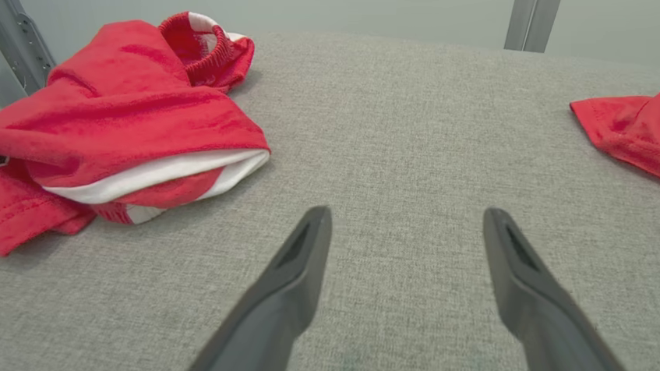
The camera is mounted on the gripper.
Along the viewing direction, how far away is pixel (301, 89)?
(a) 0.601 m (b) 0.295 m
b
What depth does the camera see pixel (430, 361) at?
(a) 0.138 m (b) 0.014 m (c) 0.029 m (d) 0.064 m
a
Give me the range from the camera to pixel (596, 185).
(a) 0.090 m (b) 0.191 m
b
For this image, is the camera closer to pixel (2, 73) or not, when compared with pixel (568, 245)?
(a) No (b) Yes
a
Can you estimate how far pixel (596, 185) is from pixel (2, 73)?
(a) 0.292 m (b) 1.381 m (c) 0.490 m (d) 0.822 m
d
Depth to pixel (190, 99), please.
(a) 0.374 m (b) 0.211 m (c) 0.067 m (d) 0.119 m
b
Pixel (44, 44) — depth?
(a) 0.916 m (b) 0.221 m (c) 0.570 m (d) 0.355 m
a
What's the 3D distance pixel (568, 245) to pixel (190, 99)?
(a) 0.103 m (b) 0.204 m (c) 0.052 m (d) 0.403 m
b
